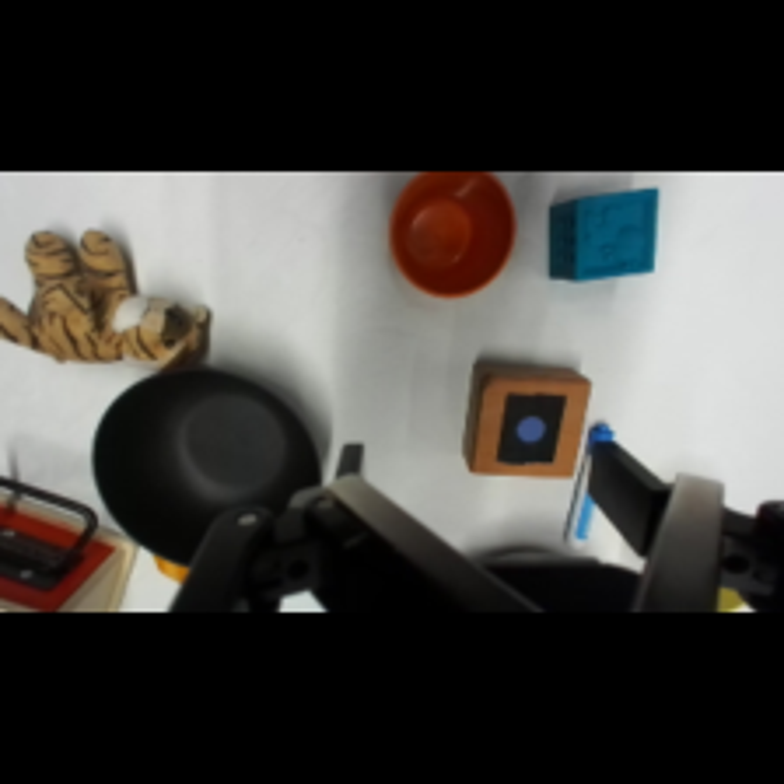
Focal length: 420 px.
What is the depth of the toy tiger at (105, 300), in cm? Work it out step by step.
Physical size ≈ 9.6 cm
Endpoints: (102, 363), (109, 237)
Size in the image = sqrt((109 - 102)^2 + (363 - 237)^2) = 126 px
Distance from the camera = focal length * physical size / size in the image = 420 * 9.6 / 126 = 32.0 cm
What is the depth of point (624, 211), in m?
0.290
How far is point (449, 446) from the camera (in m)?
0.393
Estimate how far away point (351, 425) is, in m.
0.386
